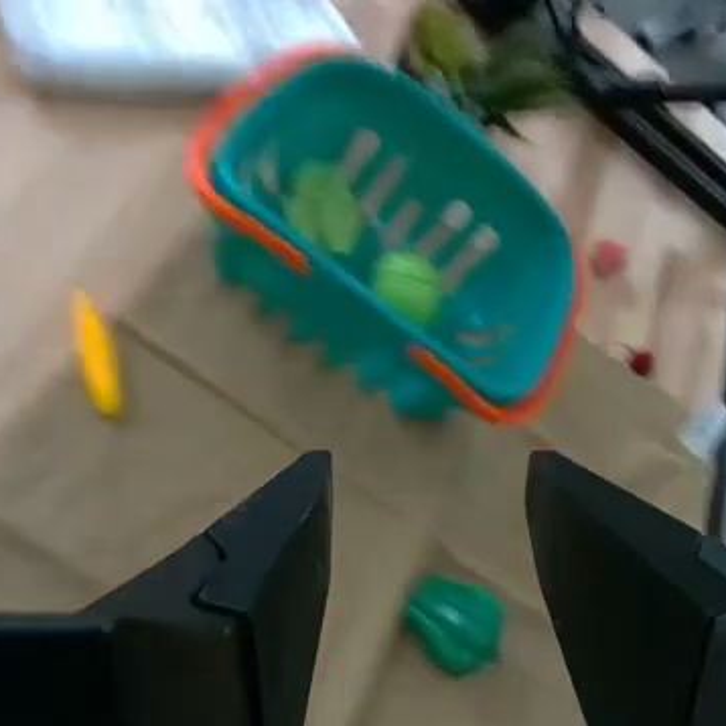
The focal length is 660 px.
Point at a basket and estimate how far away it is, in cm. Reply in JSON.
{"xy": [524, 331], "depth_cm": 43.0}
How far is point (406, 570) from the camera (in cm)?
38.7
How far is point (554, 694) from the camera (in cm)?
40.1
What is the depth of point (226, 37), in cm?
44.5
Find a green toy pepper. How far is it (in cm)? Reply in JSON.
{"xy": [451, 609], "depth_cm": 36.3}
